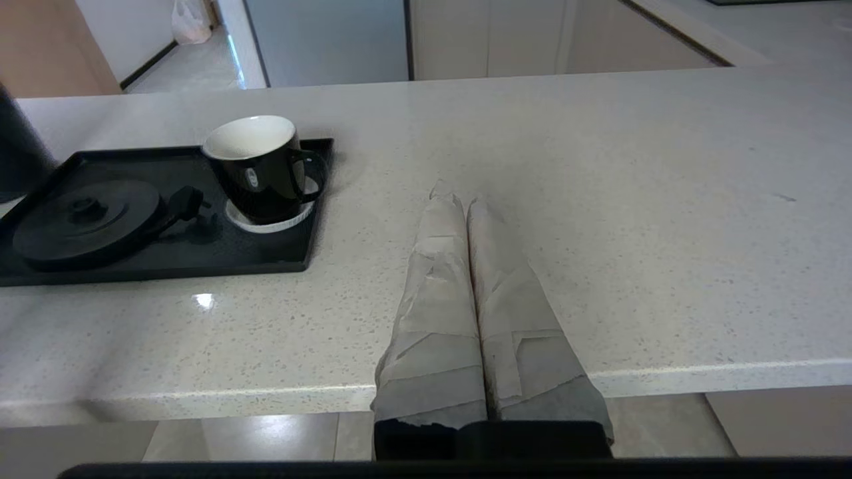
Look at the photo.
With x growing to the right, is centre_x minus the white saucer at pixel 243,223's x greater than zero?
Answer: Yes
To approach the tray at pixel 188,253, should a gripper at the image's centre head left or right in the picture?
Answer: Left
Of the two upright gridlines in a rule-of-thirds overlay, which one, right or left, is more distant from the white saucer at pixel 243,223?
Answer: Right
